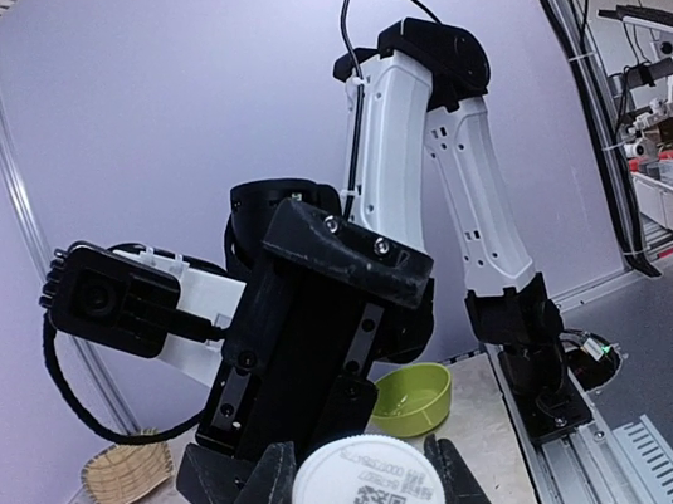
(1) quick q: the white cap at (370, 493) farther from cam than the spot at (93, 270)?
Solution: No
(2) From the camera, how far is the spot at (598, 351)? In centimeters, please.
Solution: Maybe 46.9 centimeters.
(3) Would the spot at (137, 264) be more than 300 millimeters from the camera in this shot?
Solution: No
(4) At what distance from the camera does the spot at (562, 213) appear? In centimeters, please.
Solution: Roughly 63.5 centimeters.
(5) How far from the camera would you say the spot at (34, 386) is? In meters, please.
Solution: The spot at (34, 386) sits about 0.653 meters away.
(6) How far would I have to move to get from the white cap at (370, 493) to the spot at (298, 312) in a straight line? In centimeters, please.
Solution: Estimated: 12.8 centimeters.
